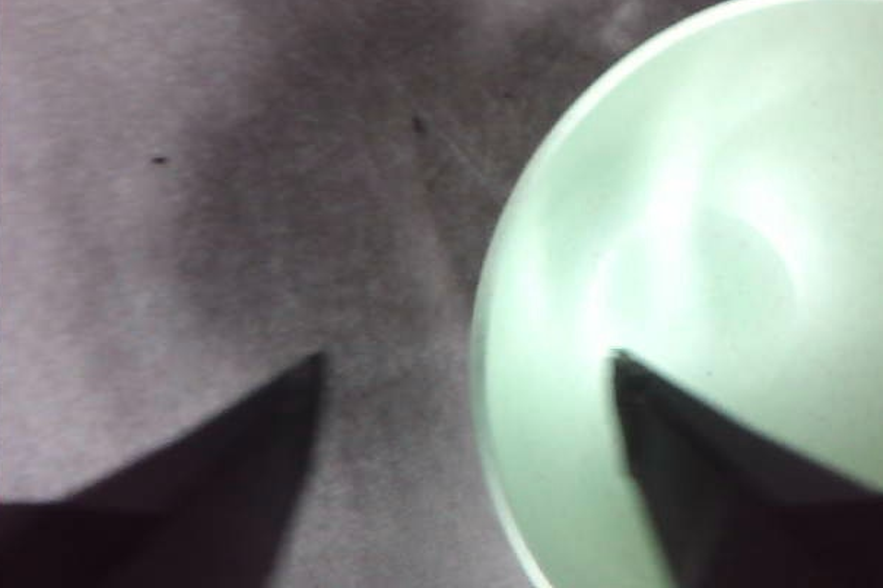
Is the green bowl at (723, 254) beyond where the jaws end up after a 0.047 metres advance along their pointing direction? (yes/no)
yes
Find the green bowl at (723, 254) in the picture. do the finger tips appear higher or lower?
The finger tips are lower in the picture.
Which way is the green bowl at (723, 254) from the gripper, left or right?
I'm going with right.
